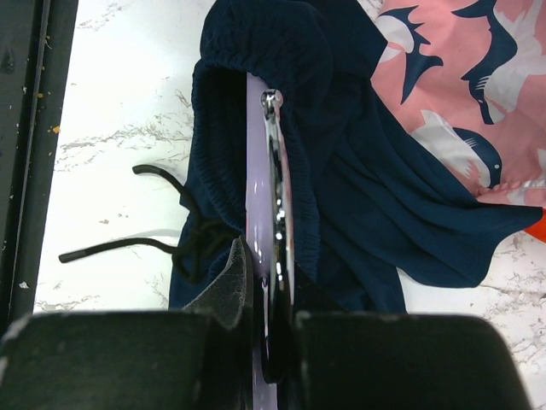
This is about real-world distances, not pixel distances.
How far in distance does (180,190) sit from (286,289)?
230mm

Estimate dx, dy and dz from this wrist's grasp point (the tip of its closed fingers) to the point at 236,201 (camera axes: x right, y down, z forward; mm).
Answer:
(-21, -24, 67)

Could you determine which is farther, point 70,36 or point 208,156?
point 70,36

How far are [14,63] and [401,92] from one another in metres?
0.35

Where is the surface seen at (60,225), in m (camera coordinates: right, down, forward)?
(-0.186, 0.017, 0.291)

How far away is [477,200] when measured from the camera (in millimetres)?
310

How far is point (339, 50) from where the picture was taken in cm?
25.5

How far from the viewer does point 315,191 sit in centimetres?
30.6

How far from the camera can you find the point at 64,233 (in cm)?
29.2

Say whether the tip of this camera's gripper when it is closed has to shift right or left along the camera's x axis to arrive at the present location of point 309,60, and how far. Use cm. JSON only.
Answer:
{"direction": "right", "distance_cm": 2.3}

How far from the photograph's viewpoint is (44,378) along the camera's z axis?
31 mm

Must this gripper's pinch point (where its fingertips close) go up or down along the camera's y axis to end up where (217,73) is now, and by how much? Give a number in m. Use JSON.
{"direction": "up", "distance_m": 0.089}

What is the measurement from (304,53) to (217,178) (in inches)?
3.49

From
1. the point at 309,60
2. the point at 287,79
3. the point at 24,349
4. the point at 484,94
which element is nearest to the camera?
the point at 24,349

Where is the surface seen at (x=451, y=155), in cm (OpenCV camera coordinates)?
(17.9, -4.9, 33.0)

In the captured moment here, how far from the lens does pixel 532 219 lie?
0.31 metres

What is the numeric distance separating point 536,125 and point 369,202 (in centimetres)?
14.0

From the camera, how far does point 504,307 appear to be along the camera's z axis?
0.39 m

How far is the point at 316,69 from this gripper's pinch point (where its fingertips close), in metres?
0.11

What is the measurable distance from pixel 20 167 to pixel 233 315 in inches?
11.77

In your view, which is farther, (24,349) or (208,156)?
(208,156)

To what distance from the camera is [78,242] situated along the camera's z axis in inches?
11.62

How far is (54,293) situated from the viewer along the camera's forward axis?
11.60 inches

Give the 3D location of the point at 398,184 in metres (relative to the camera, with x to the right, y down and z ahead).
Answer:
(0.117, -0.020, 0.306)

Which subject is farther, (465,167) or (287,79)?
(465,167)

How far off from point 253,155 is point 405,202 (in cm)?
21.6

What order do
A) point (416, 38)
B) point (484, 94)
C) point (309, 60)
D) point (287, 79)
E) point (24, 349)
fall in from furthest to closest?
1. point (416, 38)
2. point (484, 94)
3. point (309, 60)
4. point (287, 79)
5. point (24, 349)
